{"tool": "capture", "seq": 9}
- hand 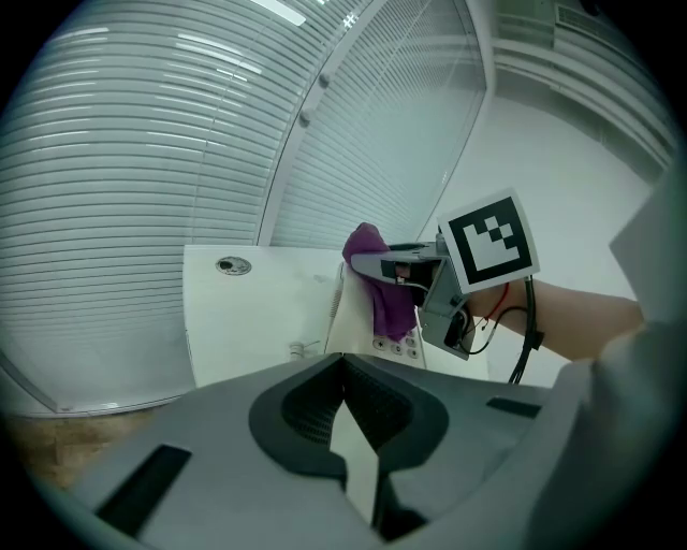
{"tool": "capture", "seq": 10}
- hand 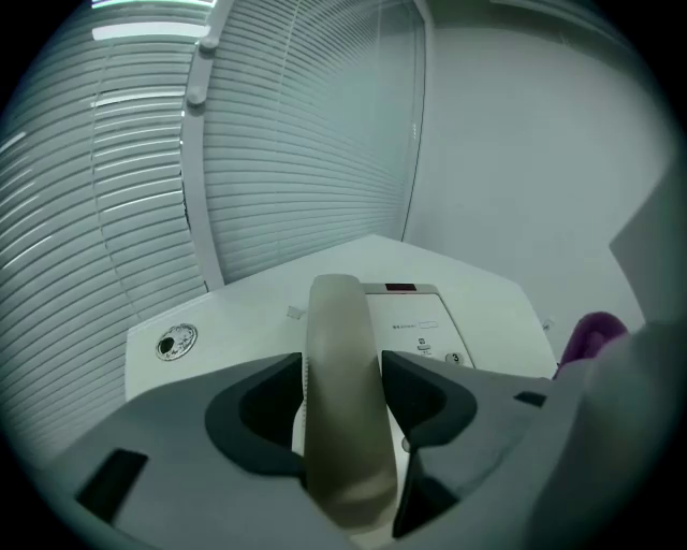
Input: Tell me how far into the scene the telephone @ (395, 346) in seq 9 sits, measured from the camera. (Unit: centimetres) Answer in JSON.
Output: {"answer_cm": 22.0}
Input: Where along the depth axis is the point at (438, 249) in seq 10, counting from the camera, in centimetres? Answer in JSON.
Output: {"answer_cm": 98.0}
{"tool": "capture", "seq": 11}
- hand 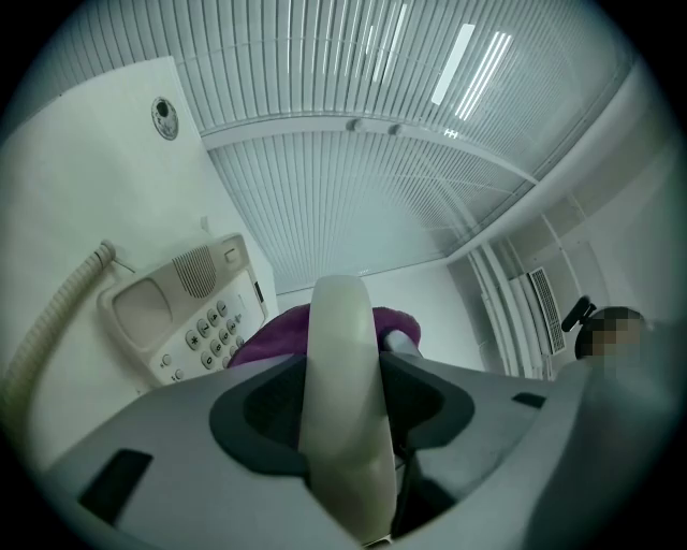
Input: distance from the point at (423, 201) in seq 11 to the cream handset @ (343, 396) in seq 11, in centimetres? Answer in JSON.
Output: {"answer_cm": 79.6}
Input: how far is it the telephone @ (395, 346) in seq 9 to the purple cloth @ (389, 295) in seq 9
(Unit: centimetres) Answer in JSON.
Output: {"answer_cm": 8.2}
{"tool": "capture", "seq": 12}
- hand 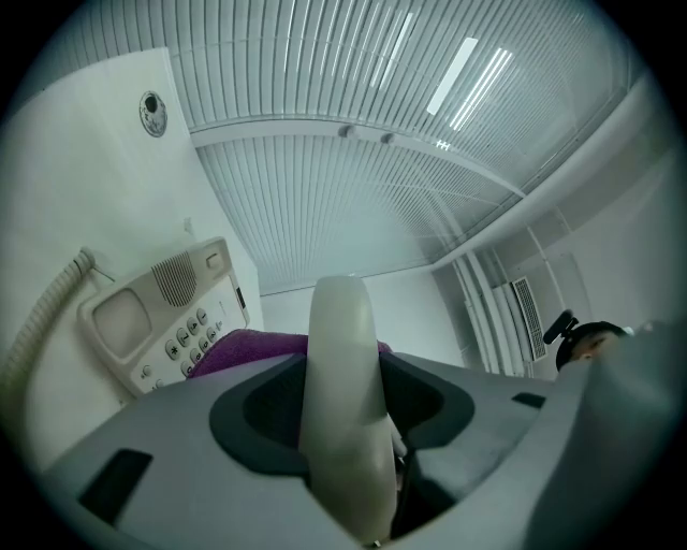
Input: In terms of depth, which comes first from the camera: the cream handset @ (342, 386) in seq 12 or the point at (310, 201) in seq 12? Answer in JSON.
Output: {"answer": "cream handset @ (342, 386) in seq 12"}
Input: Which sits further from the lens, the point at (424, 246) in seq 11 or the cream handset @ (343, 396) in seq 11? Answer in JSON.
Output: {"answer": "point at (424, 246) in seq 11"}
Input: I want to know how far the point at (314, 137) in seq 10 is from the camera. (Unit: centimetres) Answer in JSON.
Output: {"answer_cm": 34.3}
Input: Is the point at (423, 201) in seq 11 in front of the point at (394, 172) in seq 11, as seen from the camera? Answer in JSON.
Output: {"answer": false}
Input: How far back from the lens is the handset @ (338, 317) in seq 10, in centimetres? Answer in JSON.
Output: {"answer_cm": 10.3}
